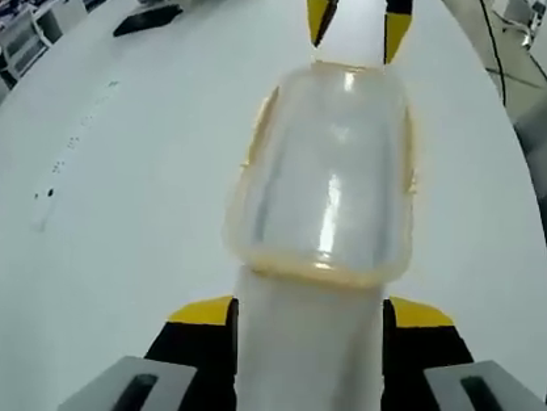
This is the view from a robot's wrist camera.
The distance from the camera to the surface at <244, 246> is 0.22 m.
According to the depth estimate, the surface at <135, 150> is 0.29 m from the camera.
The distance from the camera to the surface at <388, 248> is 0.20 m.
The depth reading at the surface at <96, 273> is 0.23 m.
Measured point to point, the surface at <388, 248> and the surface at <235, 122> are 0.20 m apart.
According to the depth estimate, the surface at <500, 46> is 1.63 m from the camera.
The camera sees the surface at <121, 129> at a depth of 0.31 m.
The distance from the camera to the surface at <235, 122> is 0.29 m.
